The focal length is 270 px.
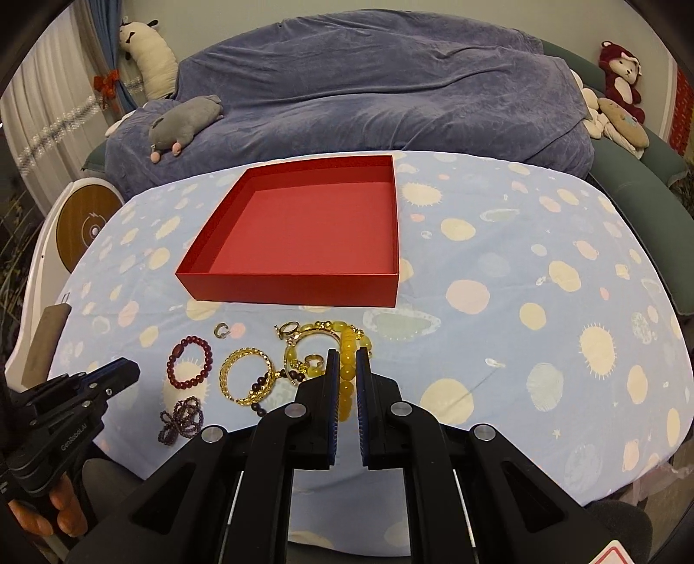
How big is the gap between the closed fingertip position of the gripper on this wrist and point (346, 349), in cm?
1.0

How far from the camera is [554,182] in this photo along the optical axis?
15.55 inches

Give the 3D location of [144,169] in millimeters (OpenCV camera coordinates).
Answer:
(-939, -564, 875)

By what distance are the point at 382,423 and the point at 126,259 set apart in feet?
1.786

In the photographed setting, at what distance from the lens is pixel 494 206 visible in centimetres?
35.1

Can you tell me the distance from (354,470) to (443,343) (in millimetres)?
137

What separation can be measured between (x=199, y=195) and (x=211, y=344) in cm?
37.4

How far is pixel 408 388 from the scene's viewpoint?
0.703ft

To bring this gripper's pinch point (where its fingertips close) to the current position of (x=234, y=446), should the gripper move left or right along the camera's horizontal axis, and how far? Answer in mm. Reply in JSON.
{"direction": "left", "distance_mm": 33}

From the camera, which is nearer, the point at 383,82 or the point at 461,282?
the point at 461,282

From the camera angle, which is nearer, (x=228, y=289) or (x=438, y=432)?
(x=438, y=432)

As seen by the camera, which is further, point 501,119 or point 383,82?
point 383,82

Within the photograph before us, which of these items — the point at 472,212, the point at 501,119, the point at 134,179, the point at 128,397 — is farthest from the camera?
the point at 134,179

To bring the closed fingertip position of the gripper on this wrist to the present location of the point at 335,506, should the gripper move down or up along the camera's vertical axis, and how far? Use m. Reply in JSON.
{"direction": "down", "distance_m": 0.128}

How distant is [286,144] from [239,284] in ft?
2.582

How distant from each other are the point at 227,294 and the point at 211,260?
0.281 ft

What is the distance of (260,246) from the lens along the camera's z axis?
34.2 centimetres

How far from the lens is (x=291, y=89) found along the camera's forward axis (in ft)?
3.313

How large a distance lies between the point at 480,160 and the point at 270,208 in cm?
41.1

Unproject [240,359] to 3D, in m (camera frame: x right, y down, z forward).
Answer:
(-0.108, 0.067, 0.246)

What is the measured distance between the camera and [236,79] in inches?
40.17

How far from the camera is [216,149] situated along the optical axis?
33.81 inches

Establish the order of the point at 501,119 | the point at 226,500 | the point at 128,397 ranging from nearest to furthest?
the point at 226,500
the point at 128,397
the point at 501,119

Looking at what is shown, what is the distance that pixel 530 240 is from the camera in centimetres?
30.4

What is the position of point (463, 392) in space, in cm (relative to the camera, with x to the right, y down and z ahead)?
(9.8, 8.6, 20.4)

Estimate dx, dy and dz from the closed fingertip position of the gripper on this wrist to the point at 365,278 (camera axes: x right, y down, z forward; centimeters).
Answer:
(1.3, -4.8, 10.2)

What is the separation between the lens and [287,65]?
3.080 feet
